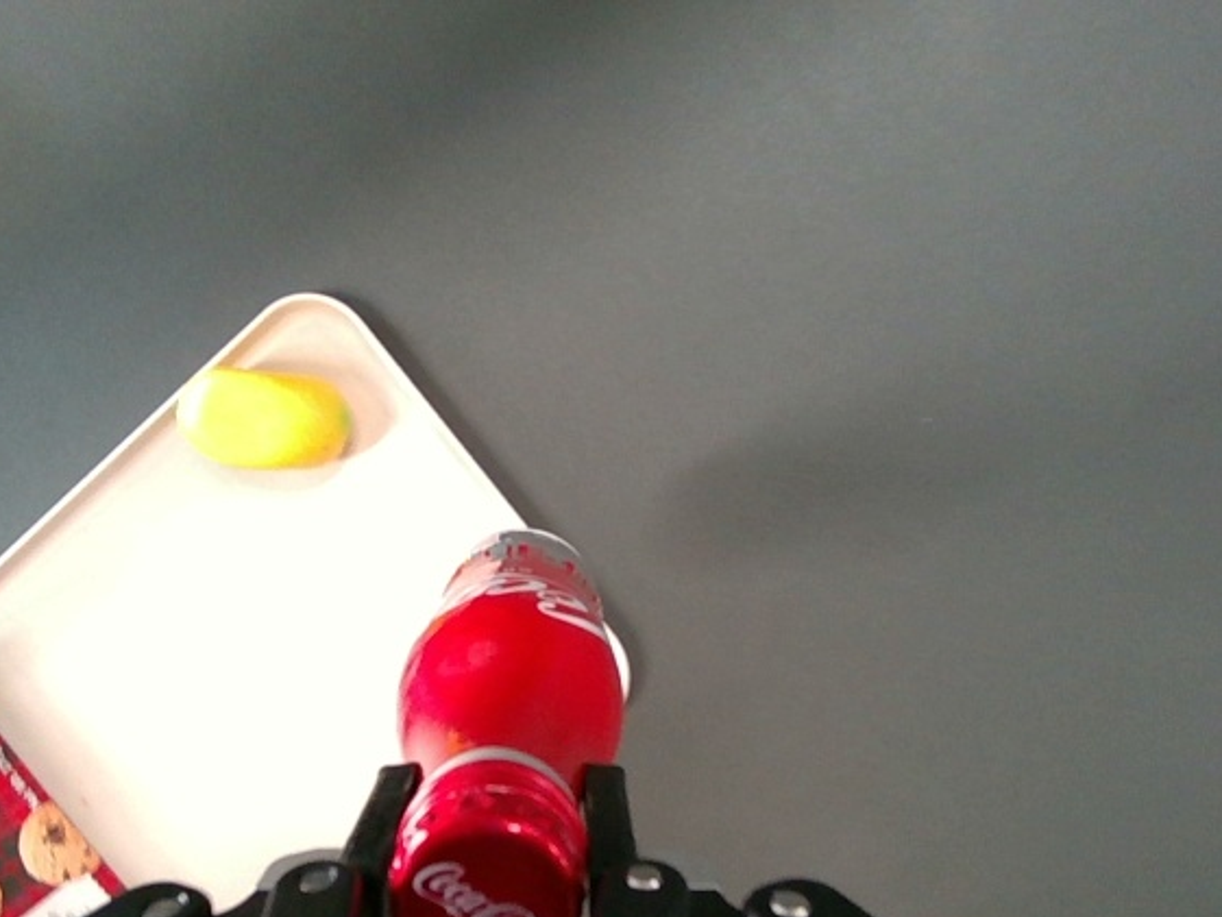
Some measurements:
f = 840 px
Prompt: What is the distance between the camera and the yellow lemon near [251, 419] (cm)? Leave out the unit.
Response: 38.3

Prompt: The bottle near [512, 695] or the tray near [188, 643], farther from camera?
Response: tray

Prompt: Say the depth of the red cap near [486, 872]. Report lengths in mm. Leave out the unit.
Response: 108

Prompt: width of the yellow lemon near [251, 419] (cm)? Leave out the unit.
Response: 4.4

